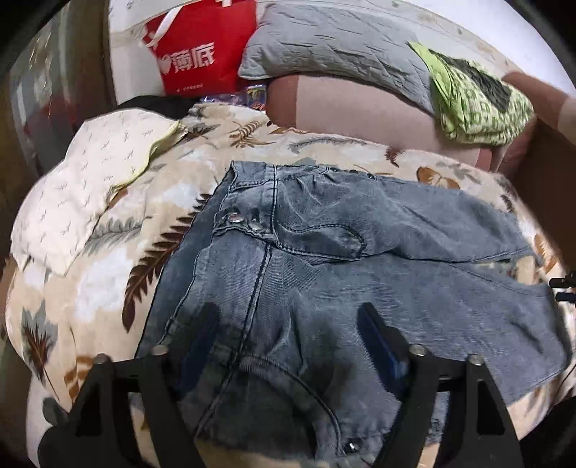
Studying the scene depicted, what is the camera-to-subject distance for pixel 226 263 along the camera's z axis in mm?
189

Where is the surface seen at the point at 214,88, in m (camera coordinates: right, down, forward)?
(-0.221, -0.480, 0.517)

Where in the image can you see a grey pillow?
(334,47)

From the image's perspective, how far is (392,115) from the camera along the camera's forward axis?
1.637ft

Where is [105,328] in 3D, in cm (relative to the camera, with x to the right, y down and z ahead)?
(-17.3, 7.7, 14.7)

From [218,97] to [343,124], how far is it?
0.387m

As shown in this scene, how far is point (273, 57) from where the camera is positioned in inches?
17.45

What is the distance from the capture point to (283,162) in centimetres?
38.3

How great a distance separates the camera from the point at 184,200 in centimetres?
26.2

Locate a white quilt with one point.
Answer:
(82,179)

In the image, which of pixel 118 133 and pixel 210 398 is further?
pixel 118 133

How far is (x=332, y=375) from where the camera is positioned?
0.428 feet

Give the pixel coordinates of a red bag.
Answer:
[201, 50]

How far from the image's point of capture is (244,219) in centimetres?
22.5

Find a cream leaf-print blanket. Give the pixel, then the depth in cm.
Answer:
(108,252), 20.7 cm

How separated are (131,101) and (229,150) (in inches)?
18.97

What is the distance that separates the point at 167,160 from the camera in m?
0.389

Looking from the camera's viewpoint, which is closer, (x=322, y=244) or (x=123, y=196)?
(x=322, y=244)

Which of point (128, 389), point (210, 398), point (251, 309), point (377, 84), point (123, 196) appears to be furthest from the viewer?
point (377, 84)

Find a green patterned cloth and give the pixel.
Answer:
(475,97)

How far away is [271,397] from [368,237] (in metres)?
0.180

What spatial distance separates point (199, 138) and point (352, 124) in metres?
0.415
